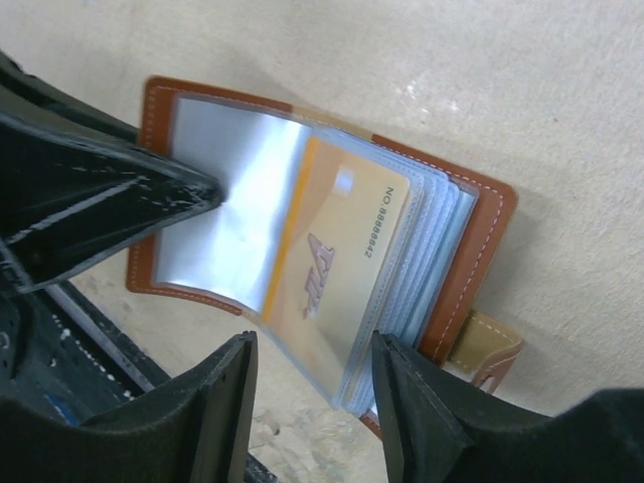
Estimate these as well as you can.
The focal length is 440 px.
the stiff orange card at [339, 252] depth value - 0.158 m.
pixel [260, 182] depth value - 0.185 m.
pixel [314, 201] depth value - 0.168 m.
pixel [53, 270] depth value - 0.163 m.
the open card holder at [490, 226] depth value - 0.130 m.
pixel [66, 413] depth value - 0.312 m.
